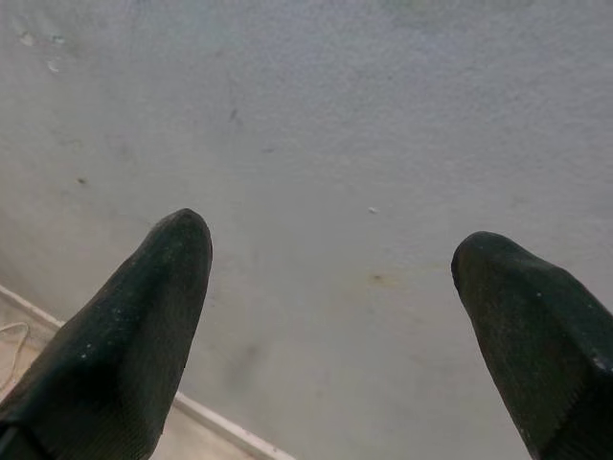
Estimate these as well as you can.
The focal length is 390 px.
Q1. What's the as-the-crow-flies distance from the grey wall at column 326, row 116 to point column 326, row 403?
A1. Approx. 35.3 cm.

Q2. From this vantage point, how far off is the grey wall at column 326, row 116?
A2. Approx. 21.2 cm.

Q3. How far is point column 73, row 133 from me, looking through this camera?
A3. Approx. 35.2 cm.

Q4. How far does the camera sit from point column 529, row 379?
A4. Approx. 7.0 cm.

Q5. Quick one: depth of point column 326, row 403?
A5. Approx. 44.5 cm.

